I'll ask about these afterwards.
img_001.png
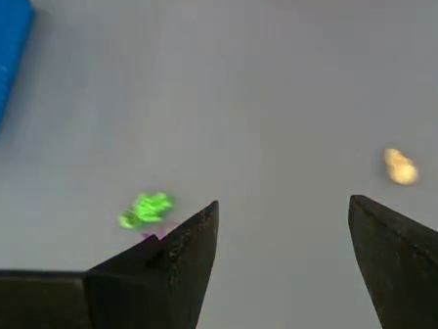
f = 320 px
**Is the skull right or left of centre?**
Right

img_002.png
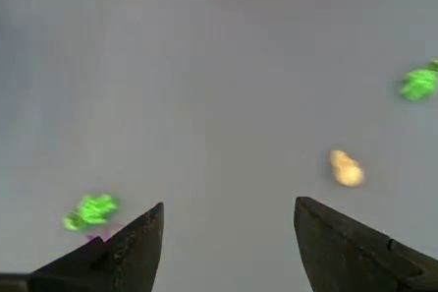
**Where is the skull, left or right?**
Right

